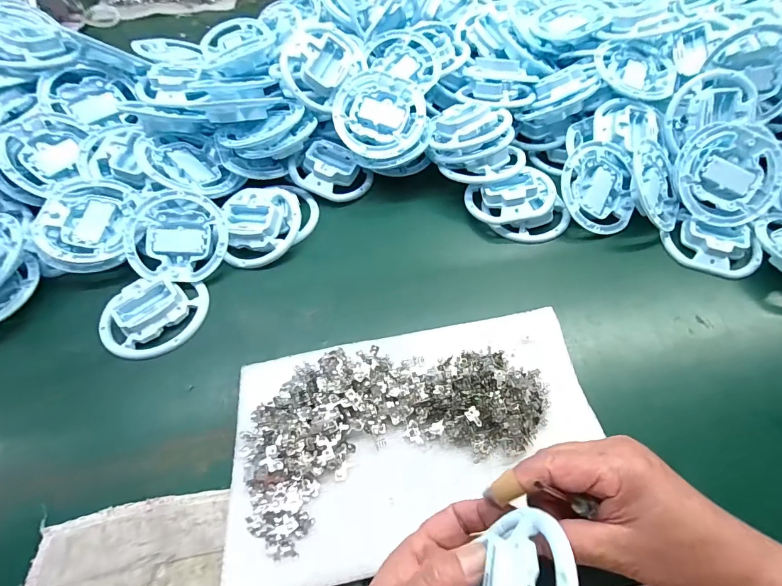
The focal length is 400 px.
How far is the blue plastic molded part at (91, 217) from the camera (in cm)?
43.4
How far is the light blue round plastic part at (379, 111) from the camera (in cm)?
46.7
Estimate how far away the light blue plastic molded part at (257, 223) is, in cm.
44.8
